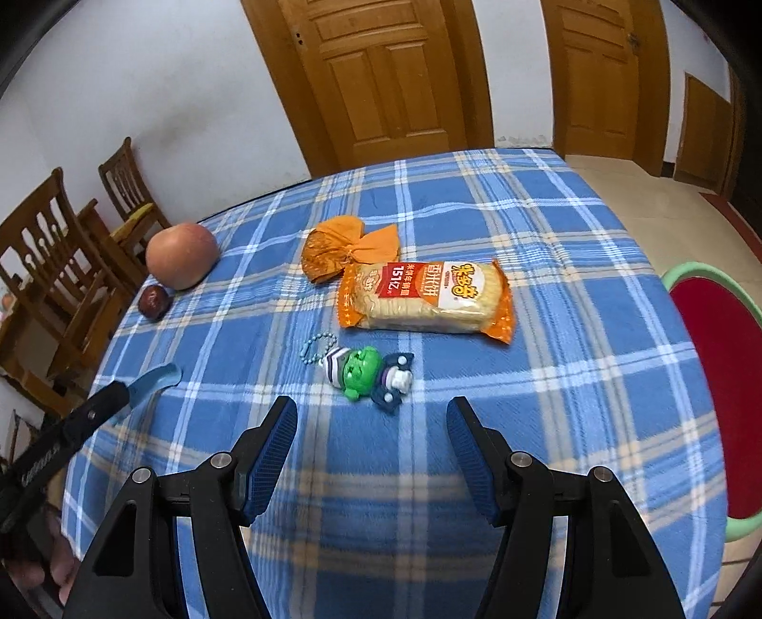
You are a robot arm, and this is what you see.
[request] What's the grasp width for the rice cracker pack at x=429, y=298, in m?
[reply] 0.037
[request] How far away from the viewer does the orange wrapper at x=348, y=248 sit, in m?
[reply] 0.193
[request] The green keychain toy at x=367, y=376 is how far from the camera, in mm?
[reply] 133
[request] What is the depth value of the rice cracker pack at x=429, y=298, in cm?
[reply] 14.3
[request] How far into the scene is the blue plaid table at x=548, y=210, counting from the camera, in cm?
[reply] 19.1
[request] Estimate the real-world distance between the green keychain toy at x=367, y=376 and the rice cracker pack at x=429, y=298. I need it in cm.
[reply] 4.9
